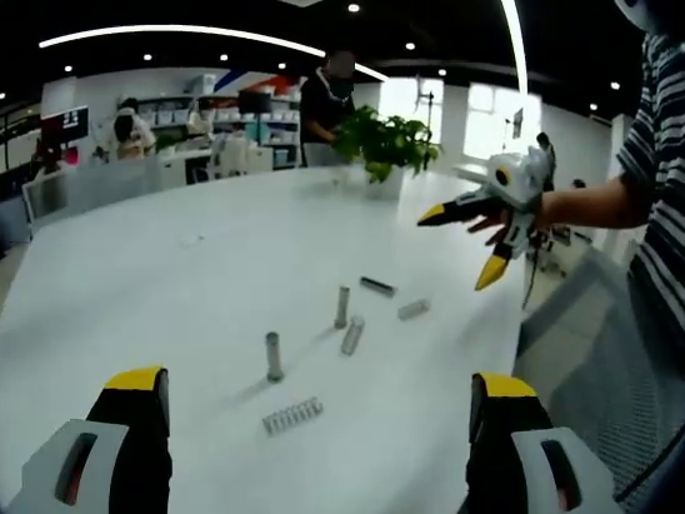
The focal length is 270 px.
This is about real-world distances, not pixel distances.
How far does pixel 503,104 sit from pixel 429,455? about 16.9 feet
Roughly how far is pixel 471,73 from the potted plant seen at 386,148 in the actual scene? about 15.3 feet
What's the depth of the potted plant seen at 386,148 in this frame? about 2.7 feet
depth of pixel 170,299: about 1.1 feet
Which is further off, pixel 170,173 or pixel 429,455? pixel 170,173
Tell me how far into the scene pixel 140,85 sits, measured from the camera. about 9.5 feet
